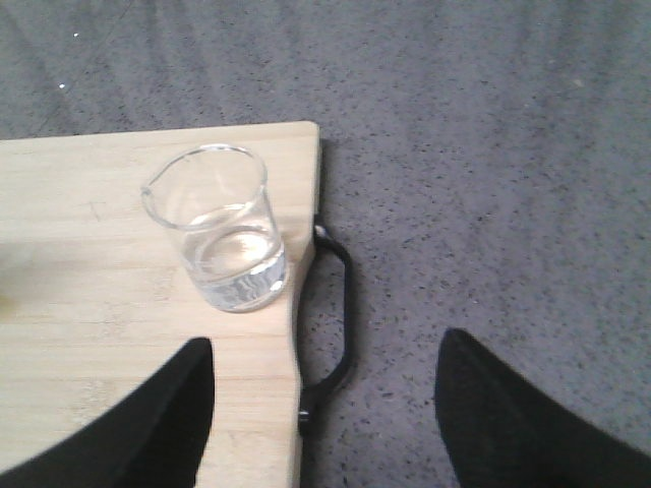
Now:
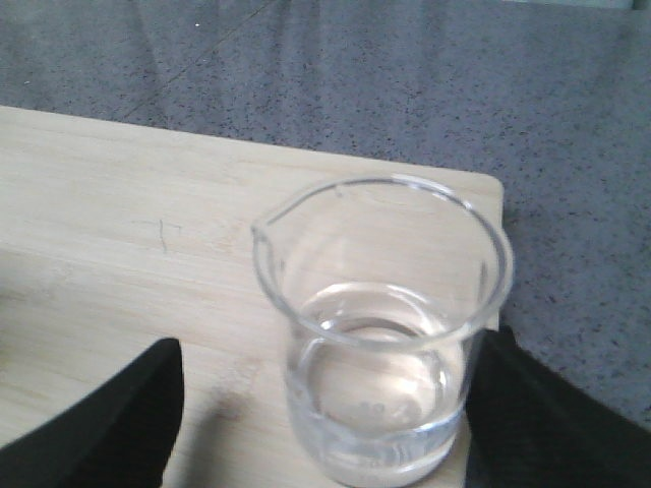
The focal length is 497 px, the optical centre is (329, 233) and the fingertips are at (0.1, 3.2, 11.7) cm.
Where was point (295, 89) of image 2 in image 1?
[170, 78]
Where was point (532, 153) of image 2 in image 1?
[348, 95]
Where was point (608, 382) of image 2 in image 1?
[385, 233]
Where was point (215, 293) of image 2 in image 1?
[137, 237]
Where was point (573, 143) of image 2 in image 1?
[377, 81]
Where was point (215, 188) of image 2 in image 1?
[122, 171]
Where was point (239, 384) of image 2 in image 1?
[164, 282]
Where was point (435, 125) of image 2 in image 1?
[281, 87]
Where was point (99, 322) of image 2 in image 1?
[68, 271]
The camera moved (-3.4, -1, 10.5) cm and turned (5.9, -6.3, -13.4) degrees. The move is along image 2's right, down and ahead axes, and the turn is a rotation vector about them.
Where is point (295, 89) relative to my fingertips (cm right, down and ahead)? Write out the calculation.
Match in image 1: (170, 78)
Lens distortion: small
Without the rotation = (170, 78) rotated by (-5.9, 6.3, 13.4) degrees = (264, 111)
Disparity in x = 264 - 295 = -31 px
Pixels from centre = 264 - 329 = -65 px
Depth = (focal length × move right - pixels from centre × move ahead) / disparity = (497 × (-3.4) - (-65) × 10.5) / (-31) = (-1689.8 - (-682.5)) / (-31) = -1007.3 / (-31) = 32.5 cm
Right of the camera = (x - centre x) × depth / focal length = (295 - 329) × 32.5 / 497 = -2.2 cm
Down from the camera = (y - centre y) × depth / focal length = (89 - 233) × 32.5 / 497 = -9.4 cm
Offset = (right, down, depth) - fingertips = (-2.2, -9.4, 32.5) - (0.1, 3.2, 11.7) = (-2.3, -12.6, 20.8) cm
Would the fingertips close on that exact spot? no
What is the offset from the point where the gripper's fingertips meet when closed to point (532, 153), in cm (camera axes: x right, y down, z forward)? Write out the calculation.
Match in image 1: (348, 95)
Lens distortion: small
Without the rotation = (348, 95) rotated by (-5.9, 6.3, 13.4) degrees = (427, 161)
Disparity in x = 427 - 532 = -105 px
Pixels from centre = 427 - 329 = 98 px
Depth = (focal length × move right - pixels from centre × move ahead) / disparity = (497 × (-3.4) - 98 × 10.5) / (-105) = (-1689.8 - 1029) / (-105) = -2718.8 / (-105) = 25.9 cm
Right of the camera = (x - centre x) × depth / focal length = (532 - 329) × 25.9 / 497 = 10.6 cm
Down from the camera = (y - centre y) × depth / focal length = (153 - 233) × 25.9 / 497 = -4.2 cm
Offset = (right, down, depth) - fingertips = (10.6, -4.2, 25.9) - (0.1, 3.2, 11.7) = (10.5, -7.4, 14.2) cm
Would the fingertips close on that exact spot? no
